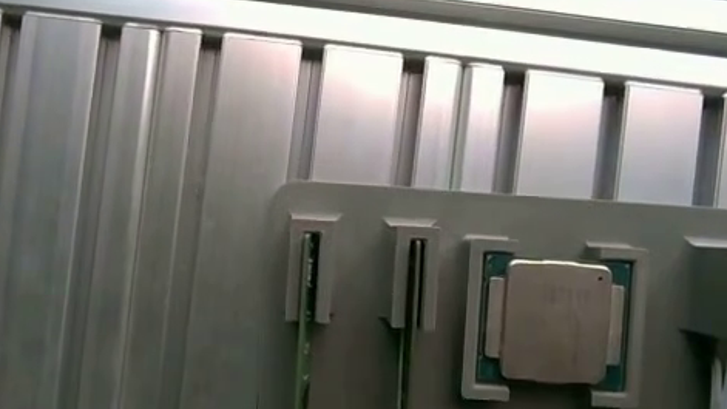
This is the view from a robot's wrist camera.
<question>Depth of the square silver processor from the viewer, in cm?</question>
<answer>21.5</answer>
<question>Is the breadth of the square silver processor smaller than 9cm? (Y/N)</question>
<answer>Y</answer>
